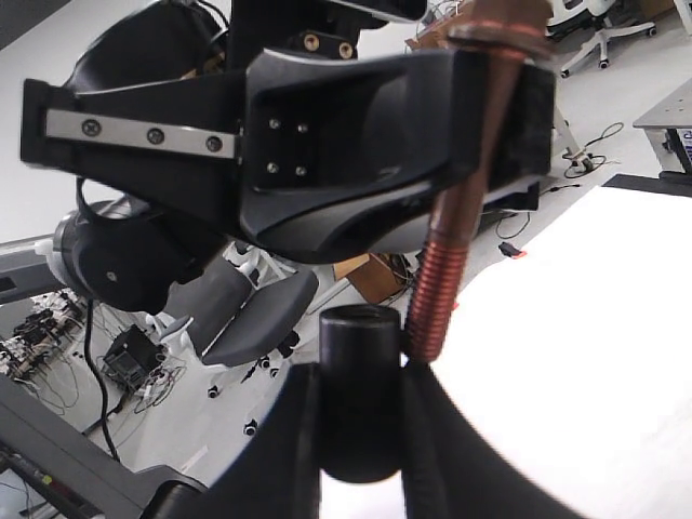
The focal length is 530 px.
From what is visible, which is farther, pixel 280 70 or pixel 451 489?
pixel 280 70

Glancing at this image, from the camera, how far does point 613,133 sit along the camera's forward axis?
8.443 ft

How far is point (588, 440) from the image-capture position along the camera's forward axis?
1.521 ft

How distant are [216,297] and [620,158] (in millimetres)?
1923

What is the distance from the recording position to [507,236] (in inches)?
95.05

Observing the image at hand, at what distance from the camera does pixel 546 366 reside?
0.57 metres

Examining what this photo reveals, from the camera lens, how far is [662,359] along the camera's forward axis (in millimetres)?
486

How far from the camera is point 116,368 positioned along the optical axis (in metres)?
3.70

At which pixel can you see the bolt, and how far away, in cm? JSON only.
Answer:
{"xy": [461, 217], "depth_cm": 10.5}

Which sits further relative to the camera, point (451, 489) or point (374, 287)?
point (374, 287)

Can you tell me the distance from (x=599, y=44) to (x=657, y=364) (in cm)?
364.0

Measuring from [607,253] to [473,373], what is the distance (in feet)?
0.74

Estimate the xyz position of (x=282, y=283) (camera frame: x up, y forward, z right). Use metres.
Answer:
(-0.228, 2.461, -0.319)

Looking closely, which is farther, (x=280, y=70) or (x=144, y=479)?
(x=144, y=479)

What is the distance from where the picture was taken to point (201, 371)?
3397mm

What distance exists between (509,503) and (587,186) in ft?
8.14

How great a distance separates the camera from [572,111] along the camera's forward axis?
3.11 meters

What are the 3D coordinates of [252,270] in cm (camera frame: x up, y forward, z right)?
(-19.0, 280.0, -52.4)
